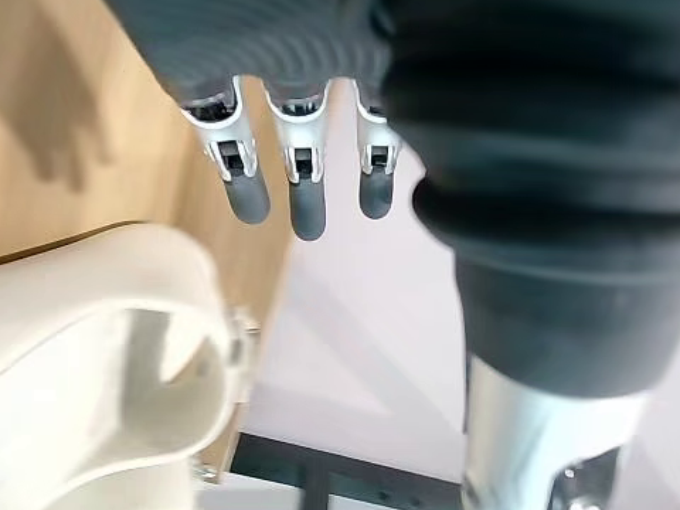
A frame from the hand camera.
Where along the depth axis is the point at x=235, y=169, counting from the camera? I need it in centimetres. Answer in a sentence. Seen from the camera, the point at x=235, y=169 lies at a depth of 15.3 cm.
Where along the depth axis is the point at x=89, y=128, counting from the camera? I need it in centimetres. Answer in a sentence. Seen from the camera, the point at x=89, y=128 lies at a depth of 14.8 cm.
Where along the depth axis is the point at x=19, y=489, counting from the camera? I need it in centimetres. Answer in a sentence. Seen from the camera, the point at x=19, y=489 lies at a depth of 11.9 cm.
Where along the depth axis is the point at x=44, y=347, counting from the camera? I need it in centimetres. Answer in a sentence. Seen from the camera, the point at x=44, y=347 lies at a depth of 11.1 cm.
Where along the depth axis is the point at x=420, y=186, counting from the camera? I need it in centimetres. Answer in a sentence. Seen from the camera, the point at x=420, y=186 lies at a depth of 6.5 cm.
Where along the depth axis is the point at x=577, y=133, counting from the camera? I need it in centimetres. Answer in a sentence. Seen from the camera, the point at x=577, y=133 lies at a depth of 4.4 cm.
